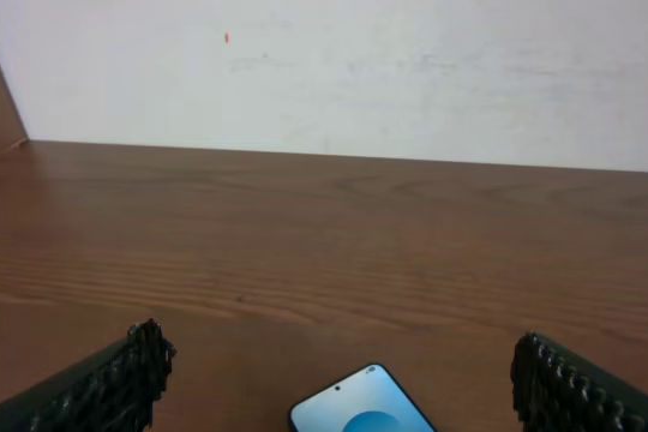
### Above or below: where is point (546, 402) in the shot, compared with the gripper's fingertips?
Below.

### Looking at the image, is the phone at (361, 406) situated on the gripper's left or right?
Right.

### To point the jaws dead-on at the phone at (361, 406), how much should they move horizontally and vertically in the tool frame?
0.6 in to the right; 5.8 in down.

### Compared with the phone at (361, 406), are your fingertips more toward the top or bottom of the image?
Top.

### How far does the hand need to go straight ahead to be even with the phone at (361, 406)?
Around 3.9 in.

